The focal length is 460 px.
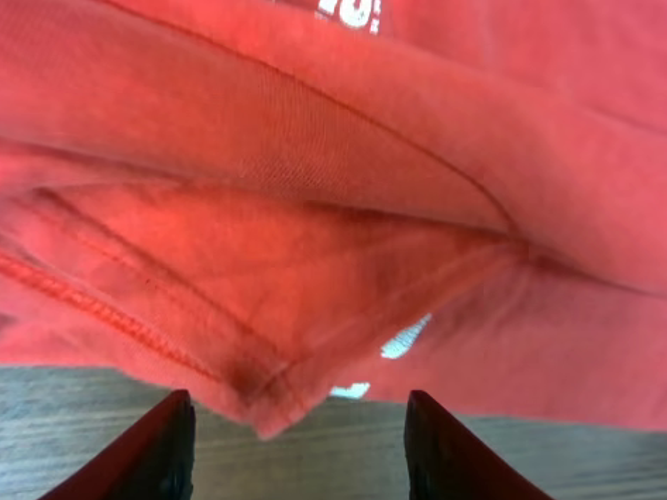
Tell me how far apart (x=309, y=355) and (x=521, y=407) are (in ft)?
0.274

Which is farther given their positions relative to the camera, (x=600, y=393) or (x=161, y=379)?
(x=600, y=393)

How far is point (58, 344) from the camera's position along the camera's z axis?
4.75 inches

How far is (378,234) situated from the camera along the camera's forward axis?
0.477 ft

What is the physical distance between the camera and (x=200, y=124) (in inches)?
4.52

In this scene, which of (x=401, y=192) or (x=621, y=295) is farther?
(x=621, y=295)

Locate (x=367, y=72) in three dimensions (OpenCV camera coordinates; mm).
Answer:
(9, -51, 131)

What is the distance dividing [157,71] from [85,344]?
76 millimetres

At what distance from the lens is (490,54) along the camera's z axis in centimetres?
14.5

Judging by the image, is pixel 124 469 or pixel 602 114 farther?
pixel 602 114

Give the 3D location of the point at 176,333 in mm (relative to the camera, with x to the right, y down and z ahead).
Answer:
(-45, 24, 129)

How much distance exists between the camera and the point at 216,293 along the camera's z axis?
133 mm

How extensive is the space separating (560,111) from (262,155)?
0.101 metres

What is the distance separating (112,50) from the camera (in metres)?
0.107

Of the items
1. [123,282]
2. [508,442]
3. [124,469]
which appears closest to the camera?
[124,469]

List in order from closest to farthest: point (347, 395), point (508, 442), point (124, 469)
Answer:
point (124, 469)
point (347, 395)
point (508, 442)

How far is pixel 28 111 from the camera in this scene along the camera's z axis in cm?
10.2

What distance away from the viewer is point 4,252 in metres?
0.113

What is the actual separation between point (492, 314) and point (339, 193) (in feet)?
0.233

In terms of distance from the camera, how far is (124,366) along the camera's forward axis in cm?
12.6

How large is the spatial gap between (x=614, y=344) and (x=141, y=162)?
176 millimetres

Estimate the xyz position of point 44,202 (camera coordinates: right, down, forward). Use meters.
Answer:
(-0.076, -0.013, 0.115)

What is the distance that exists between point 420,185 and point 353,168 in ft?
0.075
